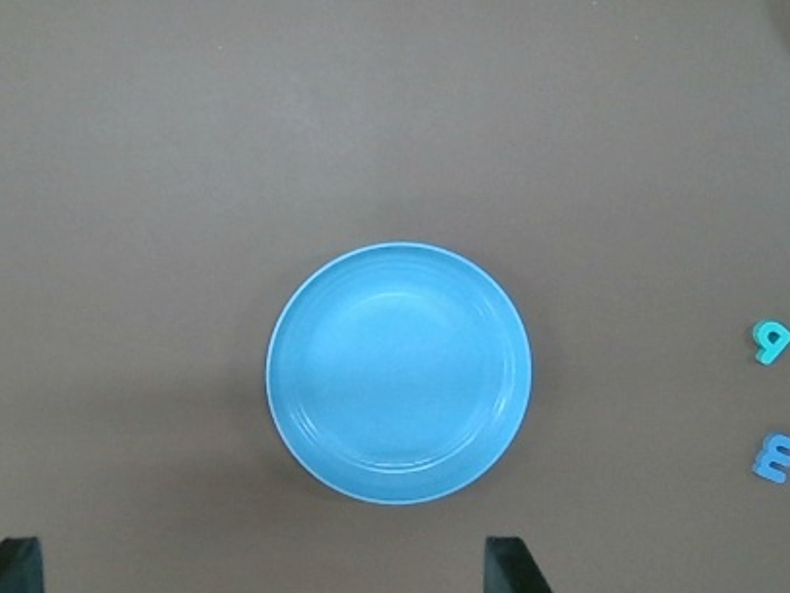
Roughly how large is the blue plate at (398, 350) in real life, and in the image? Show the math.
Actual size ≈ 19.5 cm
Edge pixels: (267, 373), (530, 373)
Apparent size = 530 - 267 = 263 px
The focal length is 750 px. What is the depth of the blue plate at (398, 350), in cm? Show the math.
Depth = focal length · actual size / apparent size = 750 · 19.5 / 263 = 55.6 cm
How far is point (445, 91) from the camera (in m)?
0.565
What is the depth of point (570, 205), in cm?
57.2
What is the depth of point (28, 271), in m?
0.568
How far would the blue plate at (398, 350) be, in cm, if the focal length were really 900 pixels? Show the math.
Depth = focal length · actual size / apparent size = 900 · 19.5 / 263 = 66.7 cm
